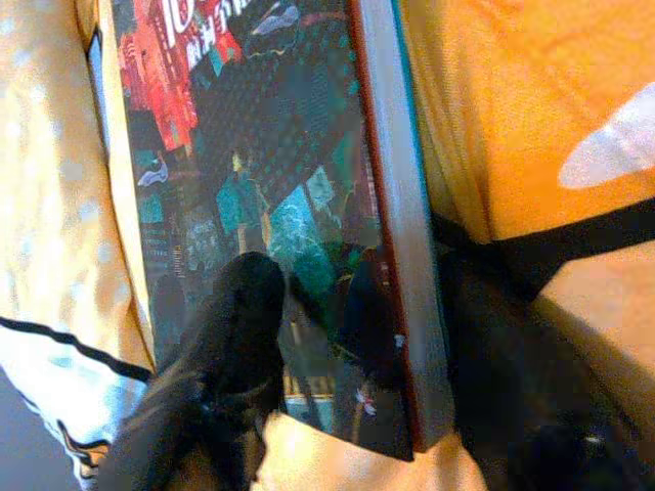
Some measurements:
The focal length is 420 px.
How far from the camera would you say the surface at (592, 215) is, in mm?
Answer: Roughly 70mm from the viewpoint.
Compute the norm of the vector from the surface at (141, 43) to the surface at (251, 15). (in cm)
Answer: Around 9.4cm, point to point.
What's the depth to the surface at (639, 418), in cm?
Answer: Roughly 6.9cm from the viewpoint.
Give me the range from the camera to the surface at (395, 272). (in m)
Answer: 0.082m from the camera.
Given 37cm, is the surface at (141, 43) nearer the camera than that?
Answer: Yes.
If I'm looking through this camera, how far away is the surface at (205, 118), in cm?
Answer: The camera is 13.9cm from the surface at (205, 118).
